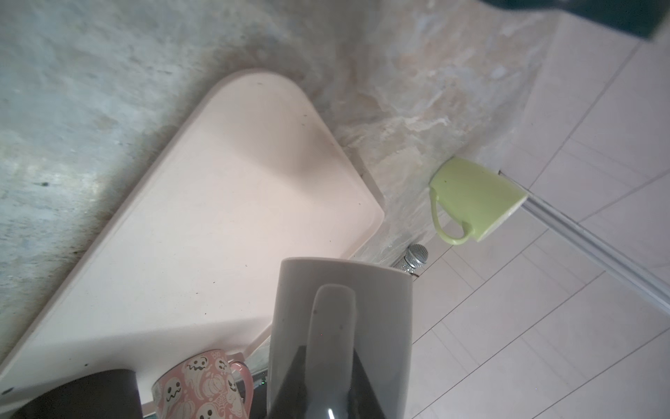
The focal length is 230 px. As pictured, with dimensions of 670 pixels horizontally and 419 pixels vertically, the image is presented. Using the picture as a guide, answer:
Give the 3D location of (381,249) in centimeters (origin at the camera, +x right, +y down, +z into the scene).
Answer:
(11.4, 4.9, 45.9)

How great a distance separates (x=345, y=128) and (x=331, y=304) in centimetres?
14.2

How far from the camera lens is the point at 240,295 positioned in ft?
0.853

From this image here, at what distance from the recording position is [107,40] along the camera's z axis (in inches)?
3.38

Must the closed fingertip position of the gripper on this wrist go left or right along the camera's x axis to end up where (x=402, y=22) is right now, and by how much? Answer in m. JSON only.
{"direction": "right", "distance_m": 0.052}

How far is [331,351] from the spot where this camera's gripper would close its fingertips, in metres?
0.023

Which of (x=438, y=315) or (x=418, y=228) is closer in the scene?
(x=418, y=228)

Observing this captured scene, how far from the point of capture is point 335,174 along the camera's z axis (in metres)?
0.211

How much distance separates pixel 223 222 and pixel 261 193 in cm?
3.4

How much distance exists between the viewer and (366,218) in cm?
31.4

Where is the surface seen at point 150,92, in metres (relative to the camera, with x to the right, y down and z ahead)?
(-0.075, -0.053, 0.102)

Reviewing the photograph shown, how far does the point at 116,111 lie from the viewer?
0.327 feet

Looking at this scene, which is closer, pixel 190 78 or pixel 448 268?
pixel 190 78

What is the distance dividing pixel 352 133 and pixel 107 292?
204 mm

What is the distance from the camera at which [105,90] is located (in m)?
0.094

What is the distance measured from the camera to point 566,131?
41.1 centimetres

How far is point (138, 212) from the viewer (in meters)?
0.130

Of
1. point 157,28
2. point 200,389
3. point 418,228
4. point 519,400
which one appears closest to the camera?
point 157,28

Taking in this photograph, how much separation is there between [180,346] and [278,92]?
0.876 feet

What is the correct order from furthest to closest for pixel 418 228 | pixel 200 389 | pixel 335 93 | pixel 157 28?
pixel 418 228, pixel 200 389, pixel 335 93, pixel 157 28

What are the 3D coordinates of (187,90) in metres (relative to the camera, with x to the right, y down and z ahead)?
(-0.063, -0.058, 0.109)

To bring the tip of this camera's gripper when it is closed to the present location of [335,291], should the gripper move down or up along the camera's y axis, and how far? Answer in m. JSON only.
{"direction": "up", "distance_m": 0.028}

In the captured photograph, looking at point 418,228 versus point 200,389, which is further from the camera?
point 418,228

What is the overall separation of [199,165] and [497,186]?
0.344 meters

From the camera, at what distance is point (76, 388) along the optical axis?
19.1 cm

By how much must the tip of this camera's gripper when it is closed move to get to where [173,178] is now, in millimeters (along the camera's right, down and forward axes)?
(-82, -74, 35)

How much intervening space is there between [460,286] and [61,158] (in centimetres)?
79.1
